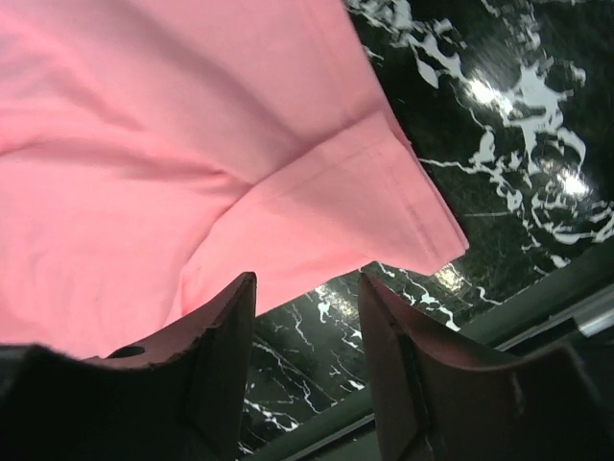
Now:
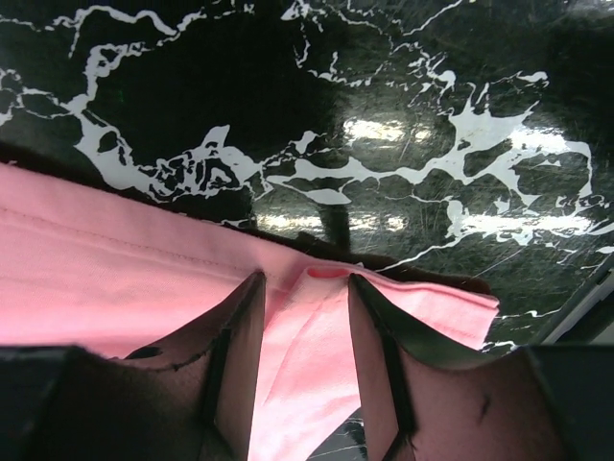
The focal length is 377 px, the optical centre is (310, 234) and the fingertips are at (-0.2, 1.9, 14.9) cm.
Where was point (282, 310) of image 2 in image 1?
[345, 129]
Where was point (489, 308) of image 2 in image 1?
[461, 242]
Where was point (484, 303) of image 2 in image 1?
[461, 235]
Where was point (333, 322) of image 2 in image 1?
[367, 169]
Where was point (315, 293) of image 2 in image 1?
[372, 133]
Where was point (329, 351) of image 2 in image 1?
[349, 193]
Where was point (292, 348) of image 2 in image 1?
[327, 169]
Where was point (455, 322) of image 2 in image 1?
[434, 234]
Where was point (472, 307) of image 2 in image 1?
[451, 231]
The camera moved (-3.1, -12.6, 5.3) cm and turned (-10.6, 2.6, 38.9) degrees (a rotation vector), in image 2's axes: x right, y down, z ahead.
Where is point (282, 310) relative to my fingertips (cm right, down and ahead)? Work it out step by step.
Match in image 1: (345, 129)
Lens distortion: small
Corrected for the turn = (345, 129) rotated by (10.6, -2.6, -38.9) degrees = (228, 61)
Disparity in y = 61 - 310 = -249 px
Pixels from centre = 61 - 234 = -173 px
Depth = (focal length * move down - pixels from centre * move ahead) / disparity = (377 * (-12.6) - (-173) * 5.3) / (-249) = (-4750.2 - (-916.9)) / (-249) = -3833.3 / (-249) = 15.4 cm
Right of the camera = (x - centre x) * depth / focal length = (282 - 310) * 15.4 / 377 = -1.1 cm
Down from the camera = (y - centre y) * depth / focal length = (310 - 234) * 15.4 / 377 = 3.1 cm
From the fingertips = (right, down, depth) - fingertips = (-1.1, 3.1, 15.4) - (-0.2, 1.9, 14.9) = (-0.9, 1.2, 0.5) cm
If I closed now, would that point be between the fingertips? maybe
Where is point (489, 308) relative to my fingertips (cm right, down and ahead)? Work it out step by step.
Match in image 1: (461, 242)
Lens distortion: small
Corrected for the turn = (461, 242) rotated by (10.6, -2.6, -38.9) degrees = (396, 84)
Disparity in y = 84 - 308 = -224 px
Pixels from centre = 84 - 234 = -150 px
Depth = (focal length * move down - pixels from centre * move ahead) / disparity = (377 * (-12.6) - (-150) * 5.3) / (-224) = (-4750.2 - (-795)) / (-224) = -3955.2 / (-224) = 17.7 cm
Right of the camera = (x - centre x) * depth / focal length = (489 - 310) * 17.7 / 377 = 8.4 cm
Down from the camera = (y - centre y) * depth / focal length = (308 - 234) * 17.7 / 377 = 3.5 cm
From the fingertips = (right, down, depth) - fingertips = (8.4, 3.5, 17.7) - (-0.2, 1.9, 14.9) = (8.6, 1.6, 2.8) cm
If I closed now, would that point be between the fingertips? no
